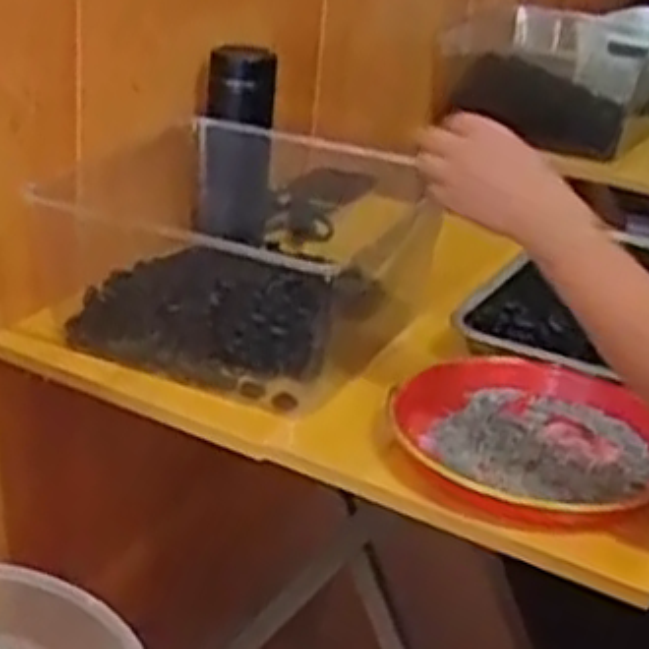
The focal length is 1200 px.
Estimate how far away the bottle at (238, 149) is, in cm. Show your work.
Opposite edges: (243, 44), (231, 240)
Real span ≈ 20.0 cm
Apparent span = √((243 - 231)² + (240 - 44)²) = 196 px
Distance = focal length · real span / apparent span = 1200 · 20.0 / 196 = 122.4 cm
